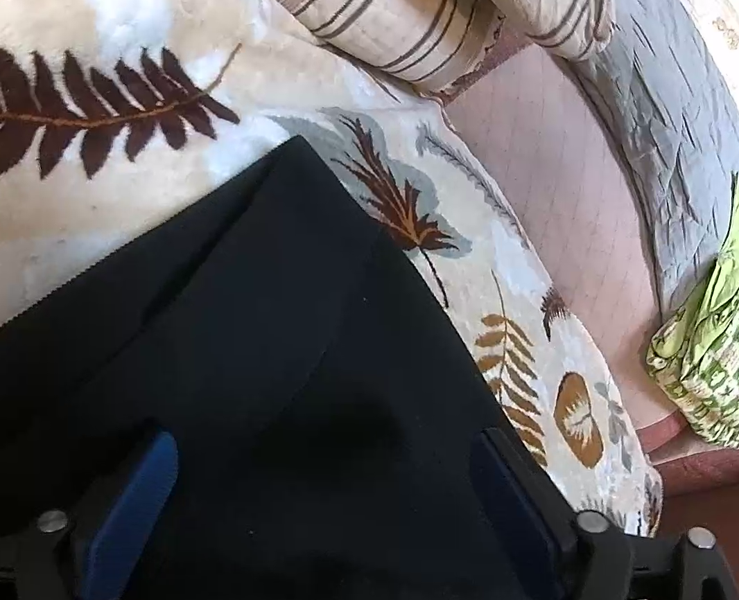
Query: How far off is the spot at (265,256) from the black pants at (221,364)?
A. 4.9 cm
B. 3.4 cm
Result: A
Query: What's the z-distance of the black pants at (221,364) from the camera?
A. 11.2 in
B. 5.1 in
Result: B
